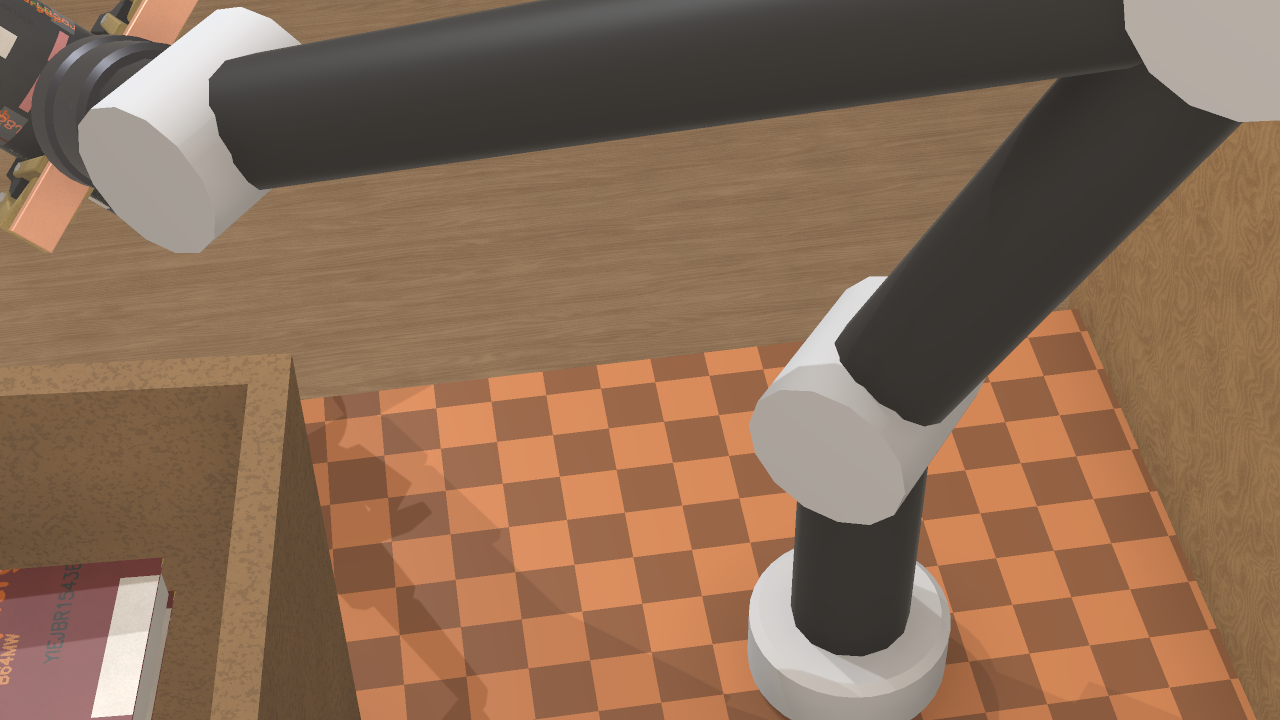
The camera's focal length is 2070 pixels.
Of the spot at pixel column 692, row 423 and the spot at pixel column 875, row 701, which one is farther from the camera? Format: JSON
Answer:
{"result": "spot at pixel column 692, row 423"}
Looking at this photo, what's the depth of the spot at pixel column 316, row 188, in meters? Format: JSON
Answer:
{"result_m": 2.236}
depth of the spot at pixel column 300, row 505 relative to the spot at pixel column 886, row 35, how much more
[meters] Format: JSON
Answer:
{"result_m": 0.114}
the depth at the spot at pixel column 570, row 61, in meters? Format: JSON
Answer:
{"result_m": 0.657}
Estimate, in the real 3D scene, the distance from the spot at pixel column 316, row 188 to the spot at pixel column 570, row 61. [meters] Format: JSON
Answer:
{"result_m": 1.614}
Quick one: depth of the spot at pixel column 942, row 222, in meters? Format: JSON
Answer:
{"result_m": 0.686}
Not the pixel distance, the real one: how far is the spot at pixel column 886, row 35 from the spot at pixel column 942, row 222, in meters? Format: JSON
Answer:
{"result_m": 0.100}
